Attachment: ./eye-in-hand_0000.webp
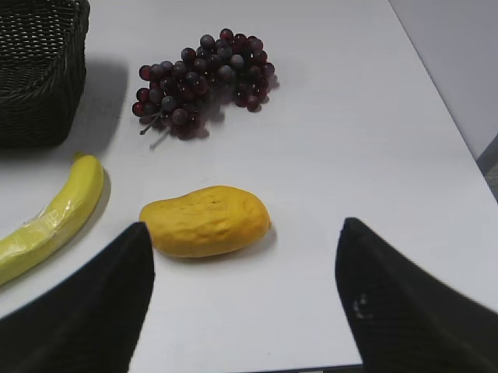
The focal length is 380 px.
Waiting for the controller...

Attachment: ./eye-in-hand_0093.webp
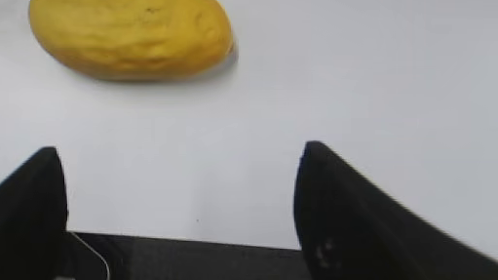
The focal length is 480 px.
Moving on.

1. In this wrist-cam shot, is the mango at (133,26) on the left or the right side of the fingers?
left
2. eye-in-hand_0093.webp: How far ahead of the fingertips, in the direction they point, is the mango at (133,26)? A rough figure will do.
roughly 0.14 m
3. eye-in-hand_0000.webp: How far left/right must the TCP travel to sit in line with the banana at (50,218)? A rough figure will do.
left 0.17 m
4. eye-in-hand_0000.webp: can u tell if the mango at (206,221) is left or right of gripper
left
